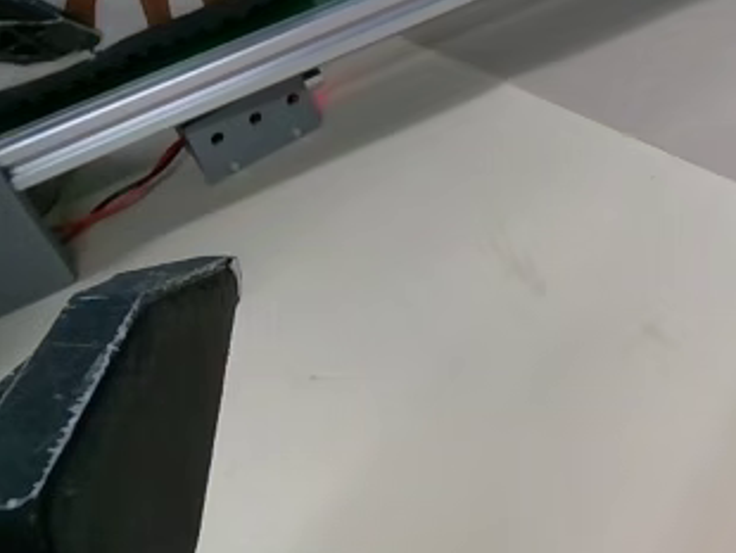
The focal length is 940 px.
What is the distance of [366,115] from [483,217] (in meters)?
0.09

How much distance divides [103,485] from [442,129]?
34.8 centimetres

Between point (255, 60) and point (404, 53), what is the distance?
104mm

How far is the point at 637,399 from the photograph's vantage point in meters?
0.28

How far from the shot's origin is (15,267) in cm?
38.0

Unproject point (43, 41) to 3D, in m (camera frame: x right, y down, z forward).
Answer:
(-0.118, -0.087, 0.353)

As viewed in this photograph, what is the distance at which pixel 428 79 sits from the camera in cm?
43.1

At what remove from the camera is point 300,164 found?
41.0 cm

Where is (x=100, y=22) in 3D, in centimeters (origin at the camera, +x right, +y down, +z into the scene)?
(-10.0, -9.6, 36.0)

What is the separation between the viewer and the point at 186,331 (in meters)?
0.09

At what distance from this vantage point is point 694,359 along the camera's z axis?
284 mm

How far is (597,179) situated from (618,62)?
0.08 m

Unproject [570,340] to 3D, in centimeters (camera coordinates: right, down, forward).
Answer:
(6.6, 2.1, 30.3)

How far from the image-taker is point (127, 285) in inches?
3.39

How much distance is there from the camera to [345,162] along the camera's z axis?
0.40 m

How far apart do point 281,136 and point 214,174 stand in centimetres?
3.3

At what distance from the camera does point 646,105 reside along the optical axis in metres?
0.38
